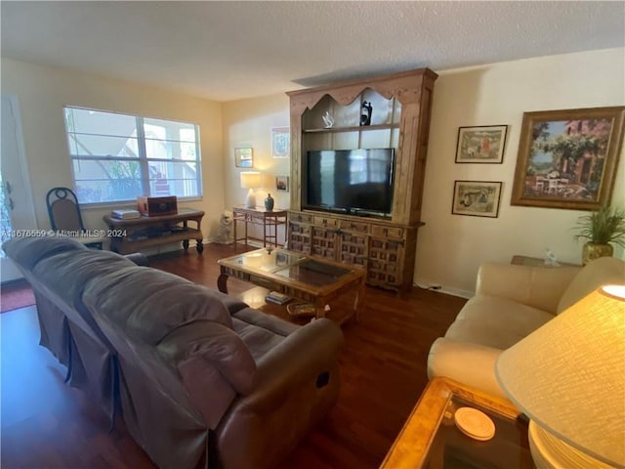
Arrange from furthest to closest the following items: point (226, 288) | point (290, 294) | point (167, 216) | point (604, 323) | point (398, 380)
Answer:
point (167, 216)
point (226, 288)
point (290, 294)
point (398, 380)
point (604, 323)

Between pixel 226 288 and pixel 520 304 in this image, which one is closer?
pixel 520 304

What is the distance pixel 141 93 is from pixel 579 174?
16.7 ft

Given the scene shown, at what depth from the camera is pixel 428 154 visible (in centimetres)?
340

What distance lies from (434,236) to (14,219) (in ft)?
15.4

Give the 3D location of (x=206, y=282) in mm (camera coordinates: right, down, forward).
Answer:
(-1234, 563, 3627)

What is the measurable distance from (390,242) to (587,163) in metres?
1.81

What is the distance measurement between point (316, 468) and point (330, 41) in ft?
9.41

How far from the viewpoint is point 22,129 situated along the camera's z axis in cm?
335

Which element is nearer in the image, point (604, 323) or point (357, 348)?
point (604, 323)

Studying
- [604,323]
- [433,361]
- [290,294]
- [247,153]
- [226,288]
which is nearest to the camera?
[604,323]

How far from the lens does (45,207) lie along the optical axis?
3.62m

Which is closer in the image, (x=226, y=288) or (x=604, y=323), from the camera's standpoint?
(x=604, y=323)

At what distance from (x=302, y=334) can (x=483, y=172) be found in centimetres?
270

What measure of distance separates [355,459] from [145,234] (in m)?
3.90

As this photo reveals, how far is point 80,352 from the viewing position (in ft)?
5.61

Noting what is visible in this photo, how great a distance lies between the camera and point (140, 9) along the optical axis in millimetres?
2090

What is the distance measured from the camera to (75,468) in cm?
141

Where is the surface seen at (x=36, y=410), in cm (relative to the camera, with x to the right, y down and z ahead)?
(-152, 97, 172)

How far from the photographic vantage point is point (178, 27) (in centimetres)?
235

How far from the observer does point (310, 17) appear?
7.00ft

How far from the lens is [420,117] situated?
10.1 feet

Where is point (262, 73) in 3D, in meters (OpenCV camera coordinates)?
(-0.56, -1.80, 3.48)
